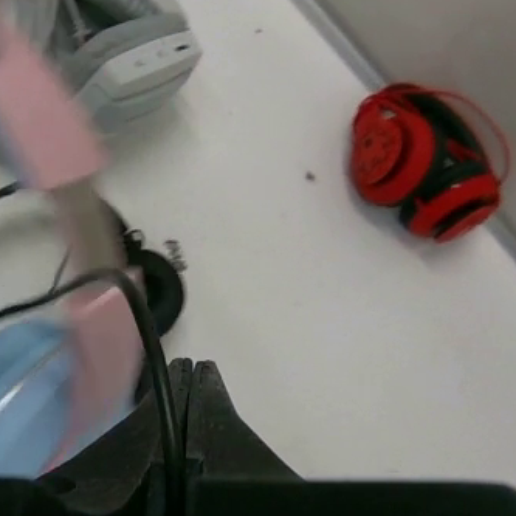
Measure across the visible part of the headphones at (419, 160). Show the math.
Physical size: about 14.3 cm
Edges: (352, 143), (501, 182)
Size in the image = sqrt((501 - 352)^2 + (182 - 143)^2) = 154 px
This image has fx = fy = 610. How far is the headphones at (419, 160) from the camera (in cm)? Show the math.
Distance = focal length * physical size / size in the image = 610 * 14.3 / 154 = 56.6 cm
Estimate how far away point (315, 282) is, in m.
0.55
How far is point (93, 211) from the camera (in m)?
0.15
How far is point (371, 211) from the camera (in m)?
0.60
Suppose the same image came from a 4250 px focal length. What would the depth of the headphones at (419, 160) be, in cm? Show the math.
Distance = focal length * physical size / size in the image = 4250 * 14.3 / 154 = 394.6 cm
